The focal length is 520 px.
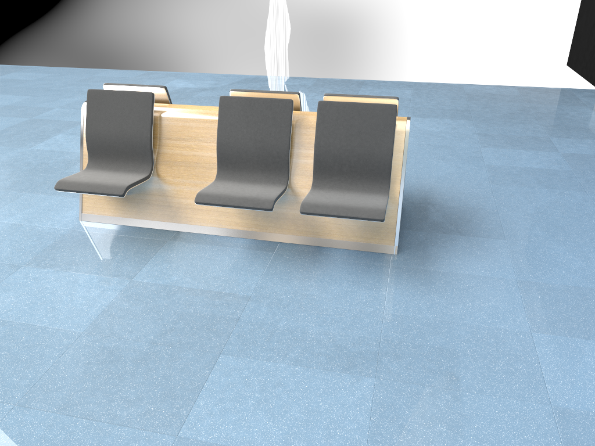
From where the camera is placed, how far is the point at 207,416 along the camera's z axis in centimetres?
213

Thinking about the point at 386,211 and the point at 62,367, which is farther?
the point at 386,211

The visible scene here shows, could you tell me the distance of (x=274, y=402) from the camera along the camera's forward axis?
219 cm

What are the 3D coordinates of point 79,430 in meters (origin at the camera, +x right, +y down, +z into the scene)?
(-0.88, 0.83, 2.07)

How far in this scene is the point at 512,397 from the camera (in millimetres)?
2215

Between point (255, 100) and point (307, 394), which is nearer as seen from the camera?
point (307, 394)

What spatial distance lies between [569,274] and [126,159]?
2.95 metres

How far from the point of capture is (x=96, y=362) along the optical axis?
242 cm

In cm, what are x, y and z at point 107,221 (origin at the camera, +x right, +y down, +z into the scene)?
(-136, -1, 370)

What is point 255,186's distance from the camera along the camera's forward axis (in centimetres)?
331

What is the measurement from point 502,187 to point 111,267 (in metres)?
3.09

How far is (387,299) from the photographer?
286cm

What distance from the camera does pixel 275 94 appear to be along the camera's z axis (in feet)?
11.3

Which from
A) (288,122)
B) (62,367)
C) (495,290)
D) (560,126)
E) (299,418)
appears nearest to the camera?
(299,418)

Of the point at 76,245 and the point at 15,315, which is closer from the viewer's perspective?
the point at 15,315

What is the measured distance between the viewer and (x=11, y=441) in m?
2.02

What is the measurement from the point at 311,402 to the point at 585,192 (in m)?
3.16

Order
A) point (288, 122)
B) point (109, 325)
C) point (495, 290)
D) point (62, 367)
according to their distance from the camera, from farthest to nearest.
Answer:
point (288, 122), point (495, 290), point (109, 325), point (62, 367)

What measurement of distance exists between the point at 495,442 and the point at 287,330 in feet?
3.50

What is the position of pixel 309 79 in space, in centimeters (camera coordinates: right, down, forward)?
(20, -226, 812)

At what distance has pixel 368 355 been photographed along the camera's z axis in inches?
96.7

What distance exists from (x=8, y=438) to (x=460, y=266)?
2491 millimetres

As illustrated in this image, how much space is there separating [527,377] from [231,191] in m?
1.91
